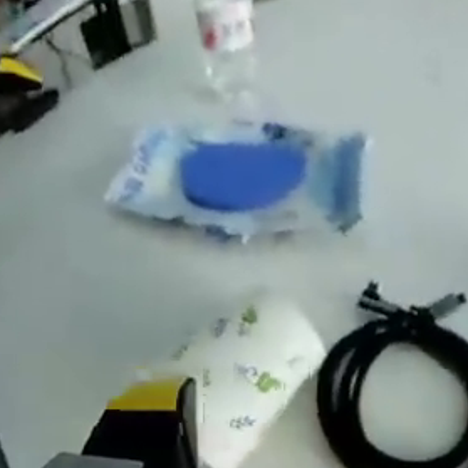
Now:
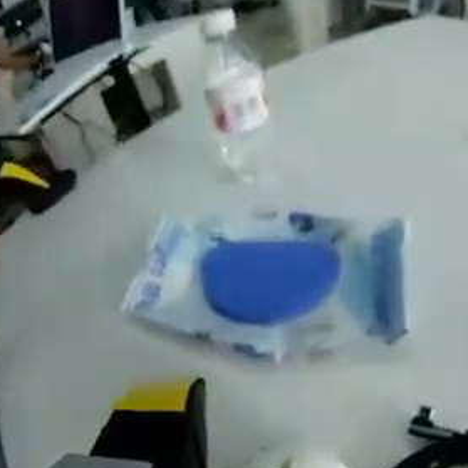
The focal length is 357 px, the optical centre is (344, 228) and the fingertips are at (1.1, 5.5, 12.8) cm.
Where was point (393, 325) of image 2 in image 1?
[349, 213]
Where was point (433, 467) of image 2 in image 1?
[379, 333]
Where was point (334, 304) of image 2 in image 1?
[298, 197]
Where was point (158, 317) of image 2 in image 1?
[138, 208]
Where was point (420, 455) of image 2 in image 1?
[367, 327]
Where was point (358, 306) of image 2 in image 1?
[319, 199]
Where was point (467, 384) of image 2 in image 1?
[412, 272]
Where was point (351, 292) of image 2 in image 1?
[314, 188]
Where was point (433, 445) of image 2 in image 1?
[379, 319]
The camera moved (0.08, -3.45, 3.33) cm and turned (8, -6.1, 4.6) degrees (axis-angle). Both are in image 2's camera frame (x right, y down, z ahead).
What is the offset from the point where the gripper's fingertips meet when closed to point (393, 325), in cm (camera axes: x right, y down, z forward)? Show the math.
Same point in image 1: (349, 213)
Lens distortion: small
Without the rotation = (349, 213) rotated by (-8, 6.1, -4.6) degrees = (388, 261)
Parallax in y = 261 - 325 = -64 px
Pixels from centre = 261 - 228 = 33 px
Depth = (focal length * move down - pixels from centre * move ahead) / parallax = (357 * (-3.45) - 33 * 3.33) / (-64) = (-1231.65 - 109.89) / (-64) = -1341.54 / (-64) = 21.0 cm
Right of the camera: about 3.0 cm
Down from the camera: about 5.8 cm
Offset = (right, down, depth) - fingertips = (3.0, 5.8, 21.0) - (1.1, 5.5, 12.8) = (1.9, 0.3, 8.2) cm
Would the fingertips close on that exact spot? no
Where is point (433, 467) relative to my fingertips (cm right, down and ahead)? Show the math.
Same point in image 1: (379, 333)
Lens distortion: too large to triangulate
Estimated depth: about 14.4 cm
Right of the camera: about 4.4 cm
Down from the camera: about 11.8 cm
Offset = (right, down, depth) - fingertips = (4.4, 11.8, 14.4) - (1.1, 5.5, 12.8) = (3.3, 6.3, 1.6) cm
Would the fingertips close on that exact spot? no
